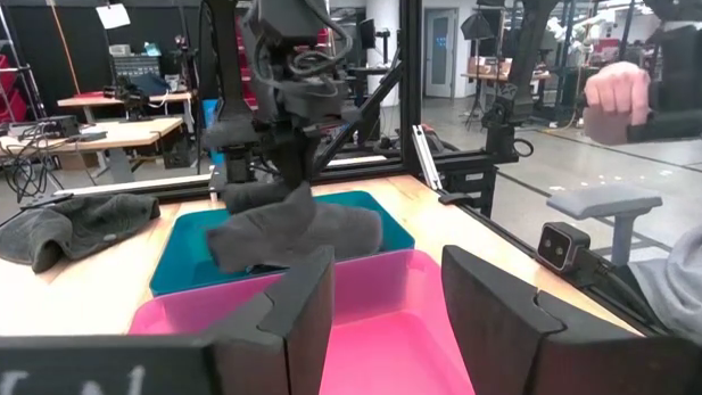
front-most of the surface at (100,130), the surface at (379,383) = surface at (379,383)
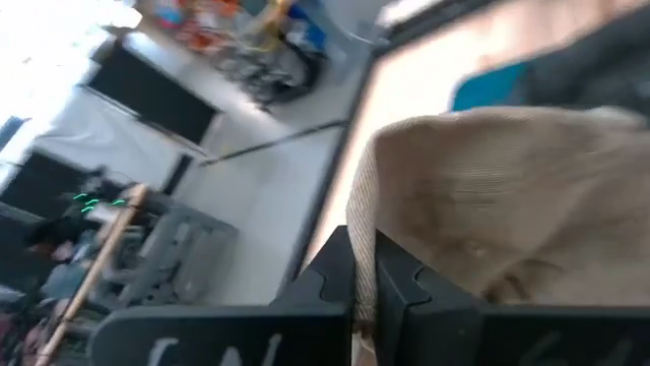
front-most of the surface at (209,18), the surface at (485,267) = surface at (485,267)
